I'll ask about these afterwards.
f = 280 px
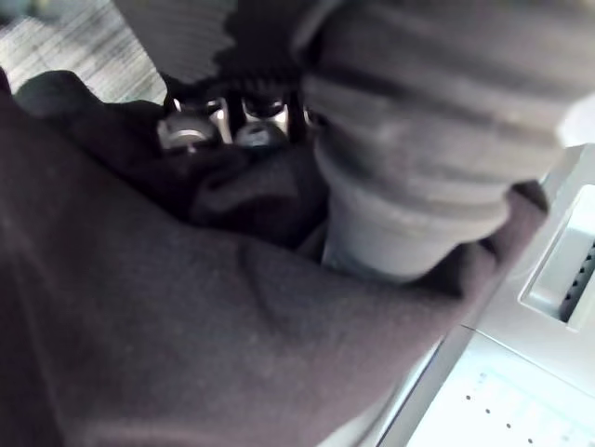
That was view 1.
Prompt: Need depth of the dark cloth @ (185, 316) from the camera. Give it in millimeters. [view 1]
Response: 61

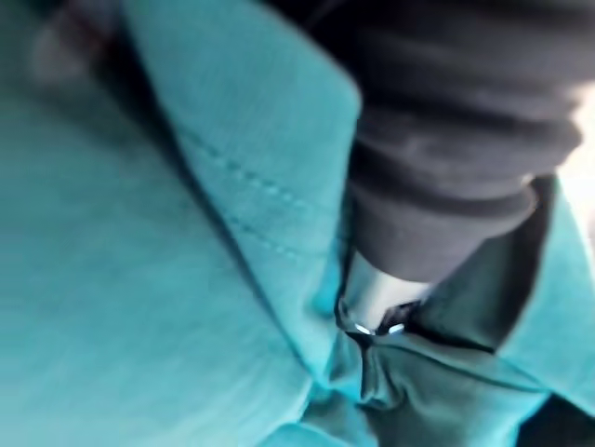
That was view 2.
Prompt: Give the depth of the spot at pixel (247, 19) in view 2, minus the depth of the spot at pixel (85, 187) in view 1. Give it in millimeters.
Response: -30

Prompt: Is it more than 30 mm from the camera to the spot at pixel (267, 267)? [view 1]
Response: Yes

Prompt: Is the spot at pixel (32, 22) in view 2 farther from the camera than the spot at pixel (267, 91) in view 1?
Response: No

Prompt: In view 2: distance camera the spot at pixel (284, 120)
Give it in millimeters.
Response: 55

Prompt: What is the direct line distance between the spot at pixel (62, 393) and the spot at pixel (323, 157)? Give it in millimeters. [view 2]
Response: 75

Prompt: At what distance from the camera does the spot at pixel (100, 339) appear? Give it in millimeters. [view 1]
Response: 61

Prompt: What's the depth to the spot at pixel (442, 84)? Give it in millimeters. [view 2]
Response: 61

